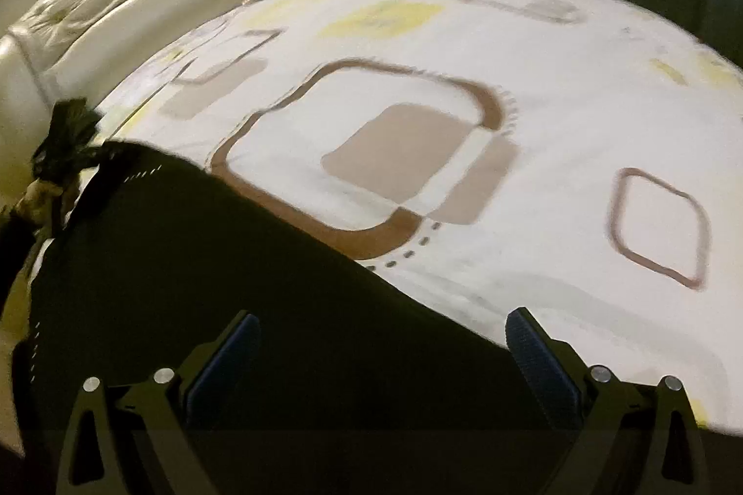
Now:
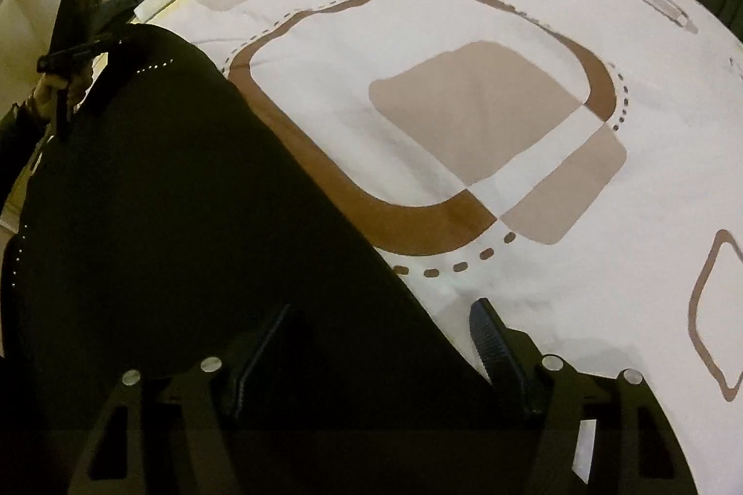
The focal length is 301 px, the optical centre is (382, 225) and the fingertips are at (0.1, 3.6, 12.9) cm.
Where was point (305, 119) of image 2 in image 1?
[280, 191]
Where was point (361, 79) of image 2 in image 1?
[314, 156]
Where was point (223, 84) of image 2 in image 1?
[210, 179]
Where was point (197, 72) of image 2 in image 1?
[184, 172]
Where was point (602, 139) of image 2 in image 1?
[496, 144]
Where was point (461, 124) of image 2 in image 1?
[390, 167]
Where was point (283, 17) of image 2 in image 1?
[242, 119]
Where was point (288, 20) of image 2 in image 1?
[246, 121]
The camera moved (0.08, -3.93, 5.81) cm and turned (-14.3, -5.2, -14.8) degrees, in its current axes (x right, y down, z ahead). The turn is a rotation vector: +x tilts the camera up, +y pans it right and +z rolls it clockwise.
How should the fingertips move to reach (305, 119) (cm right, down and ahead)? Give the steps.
Same point in image 1: (280, 191)
Lens distortion: too large to triangulate
Depth ≈ 16.4 cm
Right of the camera ≈ -4.5 cm
Down from the camera ≈ -6.2 cm
From the fingertips = (right, down, depth) - fingertips = (-4.5, -6.2, 16.4) - (0.1, 3.6, 12.9) = (-4.6, -9.8, 3.5) cm
Between the fingers? no
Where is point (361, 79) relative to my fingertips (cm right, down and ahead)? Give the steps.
Same point in image 1: (314, 156)
Lens distortion: too large to triangulate
Depth ≈ 17.1 cm
Right of the camera ≈ -1.3 cm
Down from the camera ≈ -9.1 cm
From the fingertips = (right, down, depth) - fingertips = (-1.3, -9.1, 17.1) - (0.1, 3.6, 12.9) = (-1.4, -12.7, 4.2) cm
Between the fingers? no
